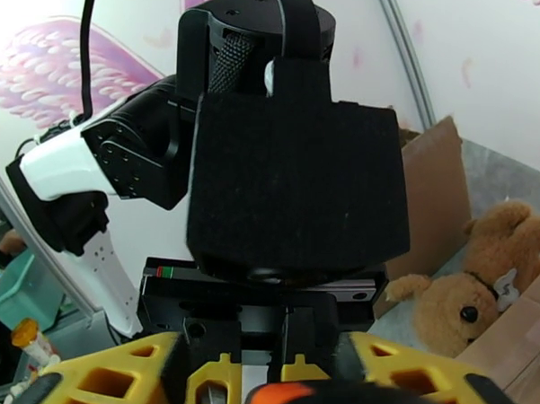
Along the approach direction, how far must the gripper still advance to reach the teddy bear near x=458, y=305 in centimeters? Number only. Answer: 17.9
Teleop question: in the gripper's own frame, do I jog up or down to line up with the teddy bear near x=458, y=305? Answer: down
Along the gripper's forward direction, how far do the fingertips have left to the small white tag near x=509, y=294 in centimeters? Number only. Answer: 18.6
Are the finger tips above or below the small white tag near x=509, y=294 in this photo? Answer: below
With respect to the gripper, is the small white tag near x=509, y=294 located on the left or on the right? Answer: right
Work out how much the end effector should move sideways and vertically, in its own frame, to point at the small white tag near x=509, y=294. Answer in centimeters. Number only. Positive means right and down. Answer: 29.8, 22.4
